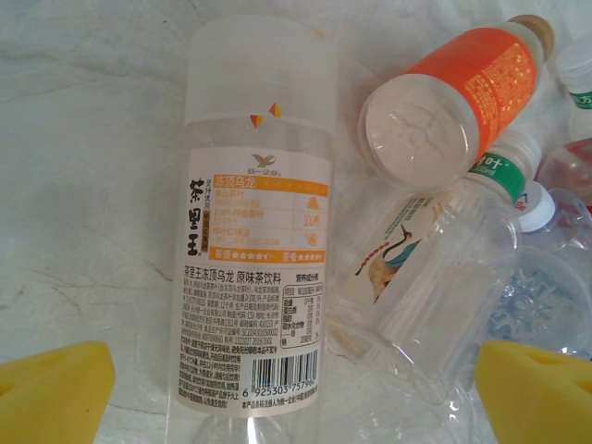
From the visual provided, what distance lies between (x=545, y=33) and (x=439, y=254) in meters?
0.168

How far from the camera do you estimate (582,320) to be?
0.223 meters

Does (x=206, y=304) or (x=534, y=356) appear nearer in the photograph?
(x=534, y=356)

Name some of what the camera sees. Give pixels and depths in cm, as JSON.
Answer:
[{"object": "orange-labelled bottle", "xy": [462, 88], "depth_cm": 15.1}, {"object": "white-and-orange label", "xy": [252, 277], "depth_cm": 11.1}]

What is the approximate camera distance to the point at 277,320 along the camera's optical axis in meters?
0.113

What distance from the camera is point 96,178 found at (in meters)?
0.138

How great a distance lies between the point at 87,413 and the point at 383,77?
210mm

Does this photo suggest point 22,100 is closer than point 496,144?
Yes

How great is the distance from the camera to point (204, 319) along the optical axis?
0.113m

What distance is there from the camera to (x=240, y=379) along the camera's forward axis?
11.1 centimetres

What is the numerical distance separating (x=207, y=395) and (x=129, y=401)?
0.180ft

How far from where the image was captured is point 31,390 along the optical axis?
0.217ft

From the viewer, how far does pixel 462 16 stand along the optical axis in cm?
25.1

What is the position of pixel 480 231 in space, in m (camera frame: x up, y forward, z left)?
(-0.004, 0.178, -0.094)

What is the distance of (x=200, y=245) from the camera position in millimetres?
114

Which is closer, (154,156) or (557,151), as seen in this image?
(154,156)

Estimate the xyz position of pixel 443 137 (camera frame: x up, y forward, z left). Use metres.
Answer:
(0.038, 0.158, -0.067)

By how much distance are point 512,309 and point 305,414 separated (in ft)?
0.519
